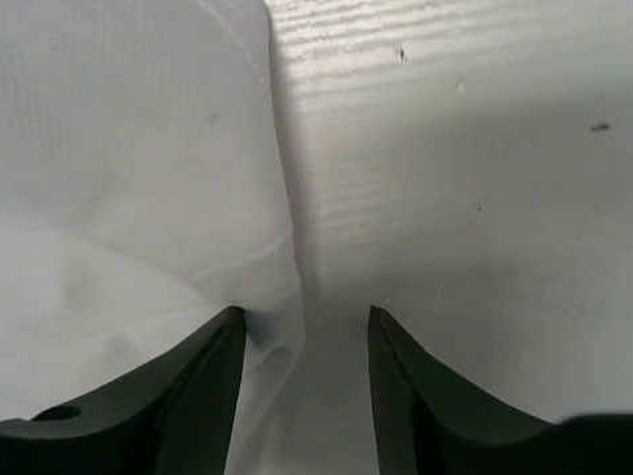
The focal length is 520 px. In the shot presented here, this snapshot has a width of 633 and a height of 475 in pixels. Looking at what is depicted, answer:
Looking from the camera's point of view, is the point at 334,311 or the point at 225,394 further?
the point at 334,311

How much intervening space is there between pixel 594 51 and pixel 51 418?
0.132m

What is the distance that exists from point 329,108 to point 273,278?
0.049 metres

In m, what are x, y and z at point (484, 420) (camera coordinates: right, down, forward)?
(0.024, 0.026, 0.072)

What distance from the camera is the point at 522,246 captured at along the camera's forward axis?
13.5 centimetres

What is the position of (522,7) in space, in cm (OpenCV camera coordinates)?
(4.8, -5.3, 12.2)

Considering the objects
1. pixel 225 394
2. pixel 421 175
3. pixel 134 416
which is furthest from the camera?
pixel 421 175

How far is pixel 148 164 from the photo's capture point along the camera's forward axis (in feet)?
0.481

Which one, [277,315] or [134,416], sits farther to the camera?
[277,315]

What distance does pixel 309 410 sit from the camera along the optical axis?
0.158 metres

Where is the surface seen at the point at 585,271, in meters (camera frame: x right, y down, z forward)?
(0.070, 0.009, 0.134)

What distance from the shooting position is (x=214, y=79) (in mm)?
138

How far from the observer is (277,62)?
0.134 meters

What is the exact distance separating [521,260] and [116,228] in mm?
114

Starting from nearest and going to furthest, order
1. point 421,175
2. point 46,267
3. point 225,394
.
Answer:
point 225,394 < point 421,175 < point 46,267

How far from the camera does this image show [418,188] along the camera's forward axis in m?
0.136

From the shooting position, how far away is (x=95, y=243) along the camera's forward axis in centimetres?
15.6

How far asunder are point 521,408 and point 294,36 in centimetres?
11.9

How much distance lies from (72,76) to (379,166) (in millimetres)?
84

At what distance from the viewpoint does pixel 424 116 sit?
0.431 feet

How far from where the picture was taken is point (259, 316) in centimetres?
15.2
